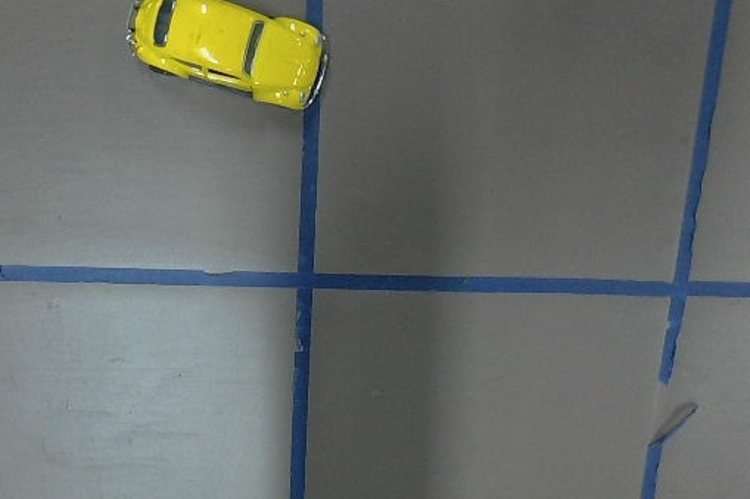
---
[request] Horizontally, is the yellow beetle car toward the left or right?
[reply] left
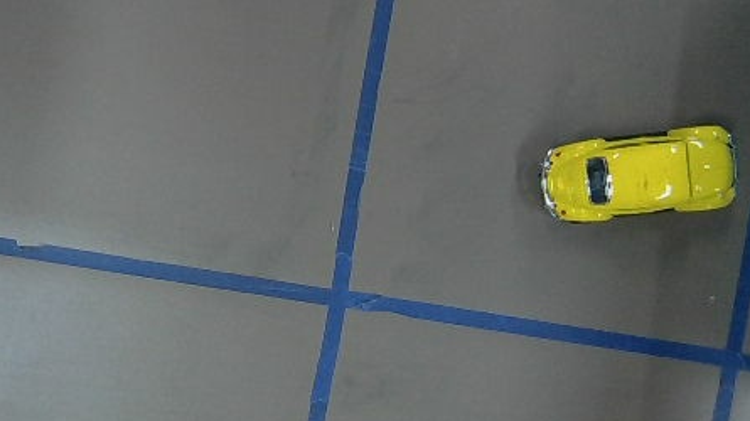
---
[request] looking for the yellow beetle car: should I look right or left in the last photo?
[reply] right
